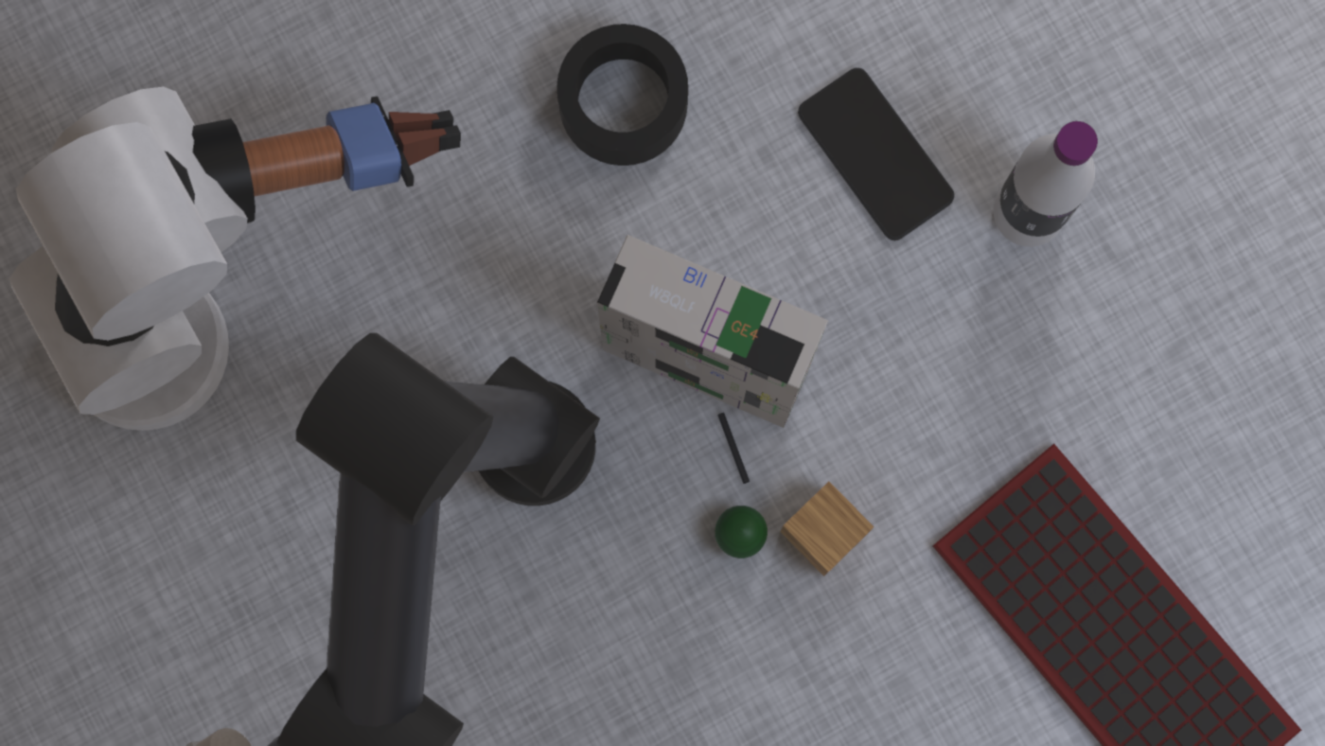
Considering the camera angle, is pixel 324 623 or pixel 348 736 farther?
pixel 324 623

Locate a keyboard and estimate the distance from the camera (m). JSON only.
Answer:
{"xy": [1105, 618], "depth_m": 1.916}

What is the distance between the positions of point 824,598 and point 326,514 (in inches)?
16.22

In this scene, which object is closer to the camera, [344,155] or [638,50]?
[344,155]

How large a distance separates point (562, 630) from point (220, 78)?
21.51 inches

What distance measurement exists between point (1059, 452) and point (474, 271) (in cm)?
50.3

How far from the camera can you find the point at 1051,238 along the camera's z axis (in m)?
1.971

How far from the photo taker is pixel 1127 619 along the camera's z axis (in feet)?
6.285

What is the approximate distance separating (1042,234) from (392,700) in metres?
0.773

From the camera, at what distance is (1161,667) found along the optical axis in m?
1.910

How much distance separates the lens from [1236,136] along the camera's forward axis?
199.8 centimetres

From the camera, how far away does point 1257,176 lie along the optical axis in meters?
1.992

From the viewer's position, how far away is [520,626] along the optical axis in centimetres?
193.1

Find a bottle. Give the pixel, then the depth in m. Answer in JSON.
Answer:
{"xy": [1047, 186], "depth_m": 1.824}

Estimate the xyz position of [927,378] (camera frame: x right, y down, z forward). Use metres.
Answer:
(0.218, 0.004, 1.964)

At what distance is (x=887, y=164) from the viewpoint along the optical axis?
6.511 feet

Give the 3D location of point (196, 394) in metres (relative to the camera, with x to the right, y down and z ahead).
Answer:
(-0.377, 0.017, 1.926)

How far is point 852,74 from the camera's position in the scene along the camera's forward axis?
1.997 meters
